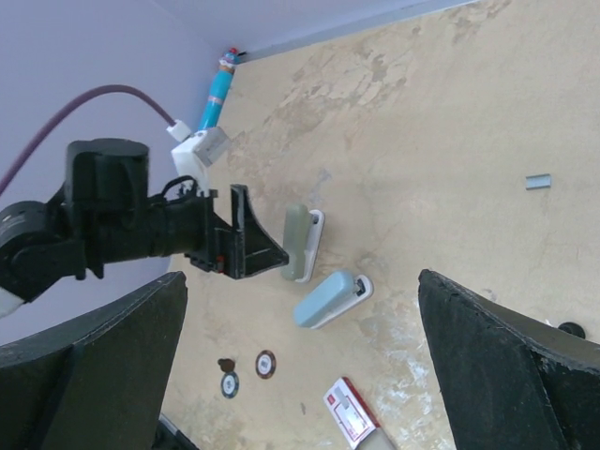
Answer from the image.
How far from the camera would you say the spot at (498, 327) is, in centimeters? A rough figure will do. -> 9cm
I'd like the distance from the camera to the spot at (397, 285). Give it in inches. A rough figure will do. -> 19in
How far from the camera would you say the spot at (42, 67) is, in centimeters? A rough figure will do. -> 70cm
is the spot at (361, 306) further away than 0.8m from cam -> No
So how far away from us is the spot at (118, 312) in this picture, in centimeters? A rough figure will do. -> 10cm
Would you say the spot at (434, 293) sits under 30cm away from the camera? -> Yes
